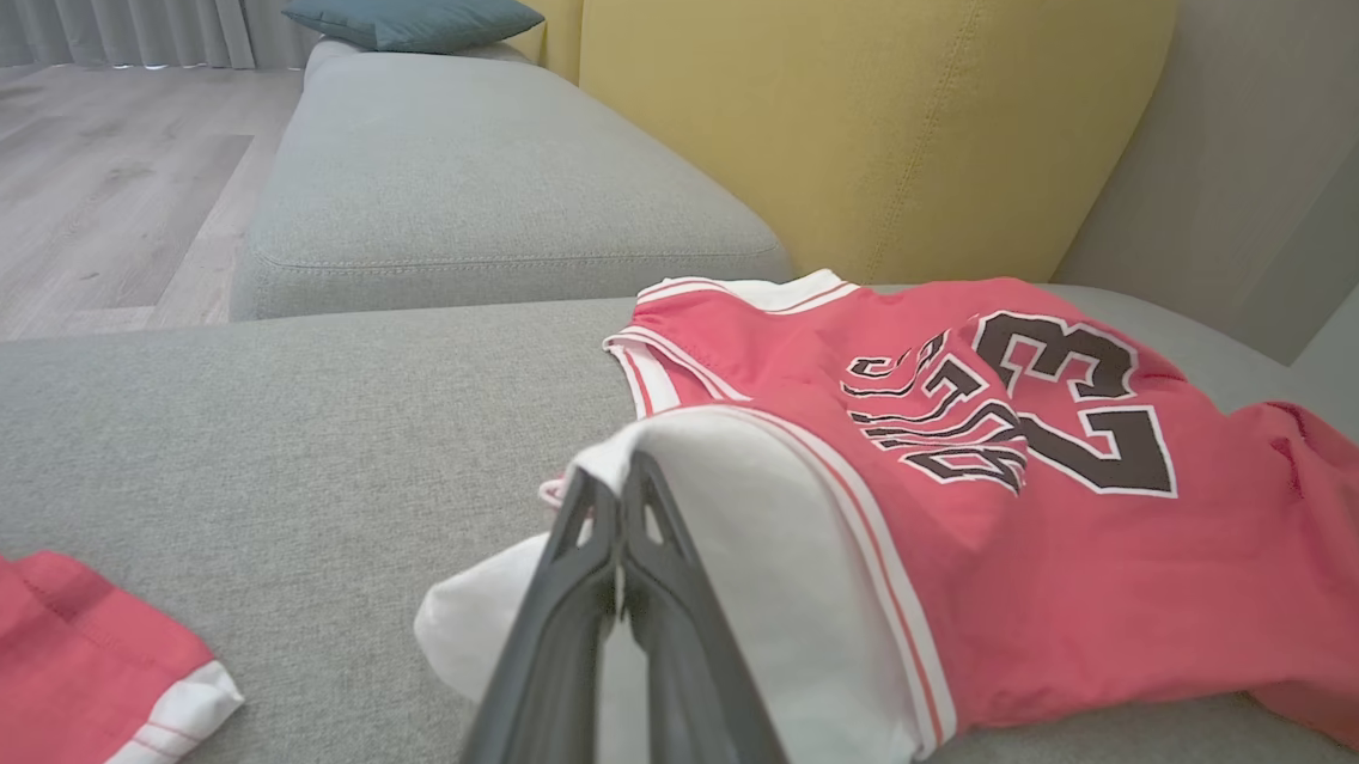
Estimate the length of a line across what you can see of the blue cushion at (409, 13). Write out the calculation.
Actual size ≈ 64.8 cm
Opposite edges: (286, 8), (543, 19)
Size in the image = √((543 − 286)² + (19 − 8)²) = 257 px
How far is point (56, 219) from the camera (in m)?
1.268
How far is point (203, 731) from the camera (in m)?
0.144
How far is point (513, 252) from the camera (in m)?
0.534
